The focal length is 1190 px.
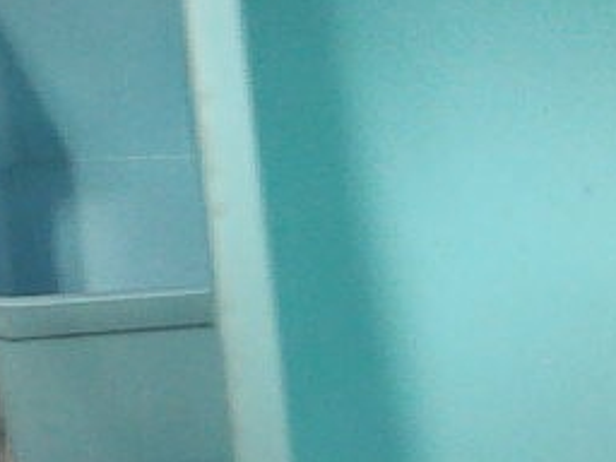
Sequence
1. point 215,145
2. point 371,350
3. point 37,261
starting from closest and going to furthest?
point 215,145 < point 371,350 < point 37,261

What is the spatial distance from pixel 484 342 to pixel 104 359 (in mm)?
225

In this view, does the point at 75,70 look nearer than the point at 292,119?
No

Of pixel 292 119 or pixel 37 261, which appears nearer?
pixel 292 119

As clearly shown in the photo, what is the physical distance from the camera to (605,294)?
0.658ft

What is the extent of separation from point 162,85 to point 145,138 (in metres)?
0.035

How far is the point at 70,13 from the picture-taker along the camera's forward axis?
573mm

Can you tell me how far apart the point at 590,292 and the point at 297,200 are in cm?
5.2

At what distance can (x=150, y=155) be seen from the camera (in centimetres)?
61.7

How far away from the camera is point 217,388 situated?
413mm

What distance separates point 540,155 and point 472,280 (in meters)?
0.027

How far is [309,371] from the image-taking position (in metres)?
0.186

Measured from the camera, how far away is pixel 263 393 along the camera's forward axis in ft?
0.345

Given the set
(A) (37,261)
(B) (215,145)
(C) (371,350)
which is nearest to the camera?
(B) (215,145)

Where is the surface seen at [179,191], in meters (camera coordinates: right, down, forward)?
(-0.066, -0.020, 0.612)

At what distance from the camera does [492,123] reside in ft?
0.701

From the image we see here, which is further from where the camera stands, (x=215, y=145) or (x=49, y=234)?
(x=49, y=234)

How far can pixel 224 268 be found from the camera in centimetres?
11.1

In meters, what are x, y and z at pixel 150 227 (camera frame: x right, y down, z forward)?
(-0.079, -0.002, 0.596)

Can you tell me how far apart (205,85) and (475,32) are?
11.9 centimetres

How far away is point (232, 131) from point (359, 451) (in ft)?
0.253

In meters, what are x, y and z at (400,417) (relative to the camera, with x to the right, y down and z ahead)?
(0.014, 0.029, 0.185)

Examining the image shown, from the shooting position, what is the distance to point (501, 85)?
218 mm
